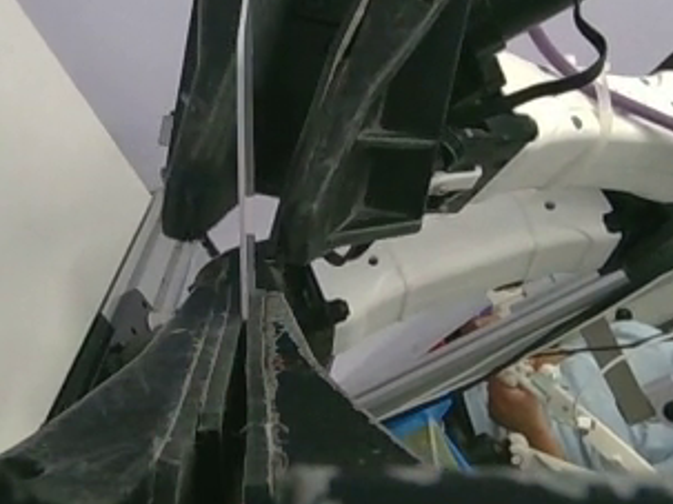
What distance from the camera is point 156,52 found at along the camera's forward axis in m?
0.762

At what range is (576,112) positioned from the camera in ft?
1.392

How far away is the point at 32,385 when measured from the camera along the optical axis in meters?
0.474

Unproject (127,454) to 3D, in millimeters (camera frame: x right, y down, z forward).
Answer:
(-18, 18, 76)

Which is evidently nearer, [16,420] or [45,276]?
[16,420]

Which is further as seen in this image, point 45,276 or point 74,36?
point 74,36

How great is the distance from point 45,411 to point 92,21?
403mm

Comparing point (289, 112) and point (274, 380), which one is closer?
point (274, 380)

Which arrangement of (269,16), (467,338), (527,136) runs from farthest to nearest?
(467,338)
(527,136)
(269,16)

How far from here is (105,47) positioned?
2.482ft

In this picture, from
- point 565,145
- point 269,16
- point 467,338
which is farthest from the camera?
point 467,338

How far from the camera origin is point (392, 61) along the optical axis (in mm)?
203

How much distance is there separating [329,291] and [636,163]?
0.181 metres

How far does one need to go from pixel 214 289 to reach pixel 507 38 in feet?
0.697

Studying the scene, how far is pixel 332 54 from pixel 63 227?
1.444 feet

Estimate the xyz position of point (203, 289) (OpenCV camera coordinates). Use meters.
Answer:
(-0.021, 0.006, 0.137)

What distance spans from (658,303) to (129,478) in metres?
0.900

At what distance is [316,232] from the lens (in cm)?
18.3

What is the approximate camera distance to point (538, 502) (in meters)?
0.034

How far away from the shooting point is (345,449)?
80mm

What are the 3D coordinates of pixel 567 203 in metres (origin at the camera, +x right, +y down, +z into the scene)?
(0.137, -0.030, 0.532)

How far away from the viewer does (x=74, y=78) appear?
0.766 meters

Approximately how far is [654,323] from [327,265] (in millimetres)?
520
